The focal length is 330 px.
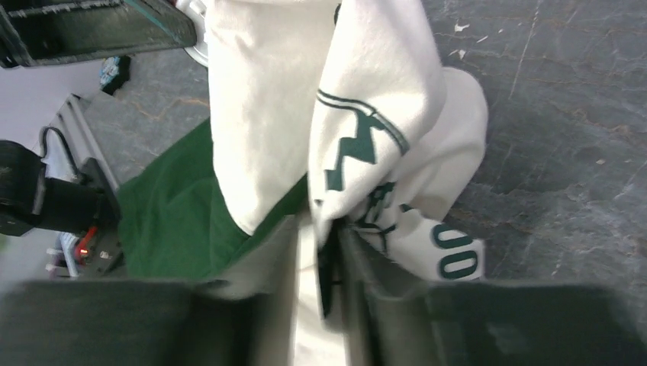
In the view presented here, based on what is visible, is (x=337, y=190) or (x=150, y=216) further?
(x=150, y=216)

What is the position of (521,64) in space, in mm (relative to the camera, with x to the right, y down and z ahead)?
(142, -85, 232)

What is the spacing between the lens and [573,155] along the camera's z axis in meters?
0.20

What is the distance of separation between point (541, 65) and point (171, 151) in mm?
383

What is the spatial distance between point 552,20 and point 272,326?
276 millimetres

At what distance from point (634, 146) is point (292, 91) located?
19.7cm

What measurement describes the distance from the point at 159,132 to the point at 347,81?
38.6cm

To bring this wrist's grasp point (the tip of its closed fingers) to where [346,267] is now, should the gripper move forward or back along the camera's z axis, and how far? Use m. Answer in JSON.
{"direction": "back", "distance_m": 0.037}

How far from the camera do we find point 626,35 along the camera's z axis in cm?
20.6

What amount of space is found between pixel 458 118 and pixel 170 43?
0.515 feet

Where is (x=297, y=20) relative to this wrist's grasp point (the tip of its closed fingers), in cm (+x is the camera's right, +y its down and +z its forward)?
(-0.9, -9.2, 0.1)

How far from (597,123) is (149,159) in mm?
449

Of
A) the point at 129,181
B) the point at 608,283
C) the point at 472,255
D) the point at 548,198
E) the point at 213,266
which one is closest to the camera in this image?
the point at 472,255

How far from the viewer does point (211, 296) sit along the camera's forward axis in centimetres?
4.1

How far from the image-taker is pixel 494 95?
0.772 feet

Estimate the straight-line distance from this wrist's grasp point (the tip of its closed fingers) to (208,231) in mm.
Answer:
205

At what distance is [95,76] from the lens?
0.63 m

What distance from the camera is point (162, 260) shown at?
348mm

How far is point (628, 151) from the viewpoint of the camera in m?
0.19

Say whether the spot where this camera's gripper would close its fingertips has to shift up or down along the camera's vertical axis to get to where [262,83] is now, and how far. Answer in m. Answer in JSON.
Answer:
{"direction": "up", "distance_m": 0.065}

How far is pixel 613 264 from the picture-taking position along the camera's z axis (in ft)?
0.58

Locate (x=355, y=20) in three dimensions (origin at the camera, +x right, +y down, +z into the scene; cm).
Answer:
(1.1, -5.6, 11.2)

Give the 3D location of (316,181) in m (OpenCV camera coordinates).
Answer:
(-0.002, -0.001, 0.129)

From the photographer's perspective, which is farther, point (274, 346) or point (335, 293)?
point (335, 293)

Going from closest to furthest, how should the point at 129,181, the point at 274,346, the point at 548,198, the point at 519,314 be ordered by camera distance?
the point at 519,314
the point at 274,346
the point at 548,198
the point at 129,181

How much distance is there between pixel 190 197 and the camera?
34.8 centimetres

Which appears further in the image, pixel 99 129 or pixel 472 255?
pixel 99 129
